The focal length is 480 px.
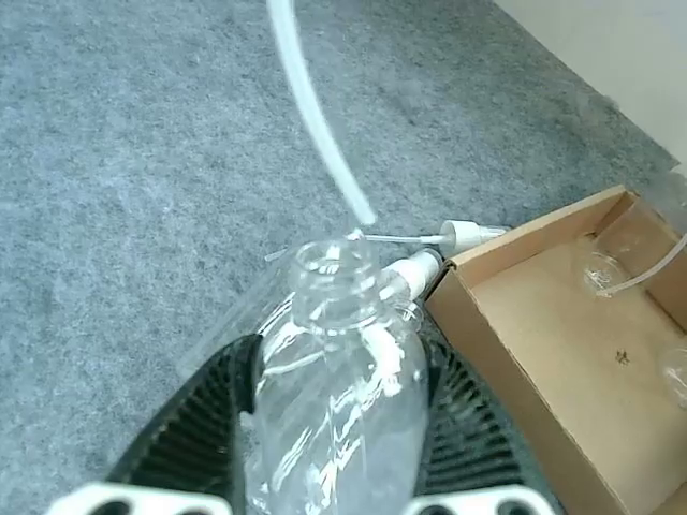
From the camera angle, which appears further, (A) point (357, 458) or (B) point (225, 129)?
(B) point (225, 129)

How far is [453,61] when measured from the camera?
41.1 centimetres

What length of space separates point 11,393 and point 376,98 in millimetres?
286

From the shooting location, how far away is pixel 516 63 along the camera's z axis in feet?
1.416

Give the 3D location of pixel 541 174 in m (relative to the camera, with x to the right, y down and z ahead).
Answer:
(0.136, -0.061, 0.355)

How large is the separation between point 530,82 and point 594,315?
22.8 centimetres

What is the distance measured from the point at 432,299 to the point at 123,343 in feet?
0.495

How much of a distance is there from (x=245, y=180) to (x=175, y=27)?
0.502 feet

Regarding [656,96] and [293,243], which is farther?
[656,96]

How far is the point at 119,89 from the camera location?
0.308m

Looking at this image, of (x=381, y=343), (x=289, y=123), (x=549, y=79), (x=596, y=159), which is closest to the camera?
(x=381, y=343)

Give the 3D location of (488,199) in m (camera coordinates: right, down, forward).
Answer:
(0.090, -0.040, 0.328)

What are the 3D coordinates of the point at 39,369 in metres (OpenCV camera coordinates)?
(-0.135, 0.048, 0.207)

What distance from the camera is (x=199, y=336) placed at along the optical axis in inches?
9.07

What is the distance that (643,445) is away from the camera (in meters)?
0.250

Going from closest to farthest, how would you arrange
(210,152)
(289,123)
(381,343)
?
1. (381,343)
2. (210,152)
3. (289,123)

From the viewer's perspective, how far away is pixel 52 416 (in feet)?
0.649

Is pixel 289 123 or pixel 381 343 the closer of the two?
pixel 381 343

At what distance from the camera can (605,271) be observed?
0.311 m

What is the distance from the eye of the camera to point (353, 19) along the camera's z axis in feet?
1.353

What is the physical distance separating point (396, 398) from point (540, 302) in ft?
0.624

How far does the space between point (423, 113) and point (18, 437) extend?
0.310 meters

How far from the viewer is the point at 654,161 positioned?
1.301 ft
